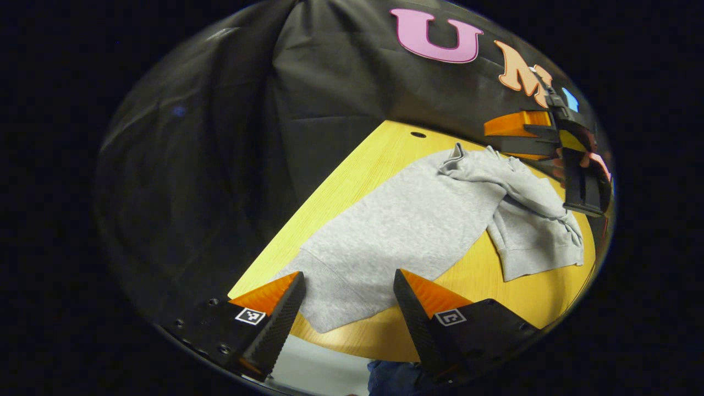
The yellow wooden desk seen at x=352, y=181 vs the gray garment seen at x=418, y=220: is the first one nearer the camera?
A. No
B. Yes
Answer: A.
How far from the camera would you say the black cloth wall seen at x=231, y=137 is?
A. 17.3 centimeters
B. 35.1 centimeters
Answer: B.
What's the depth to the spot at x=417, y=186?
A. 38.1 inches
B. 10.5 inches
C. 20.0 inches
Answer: B.
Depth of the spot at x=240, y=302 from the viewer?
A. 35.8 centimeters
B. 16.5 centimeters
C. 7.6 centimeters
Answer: C.
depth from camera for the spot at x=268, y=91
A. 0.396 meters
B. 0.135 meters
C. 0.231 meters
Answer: A.
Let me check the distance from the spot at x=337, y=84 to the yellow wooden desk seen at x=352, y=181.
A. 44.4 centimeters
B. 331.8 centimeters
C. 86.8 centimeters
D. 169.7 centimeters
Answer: A.
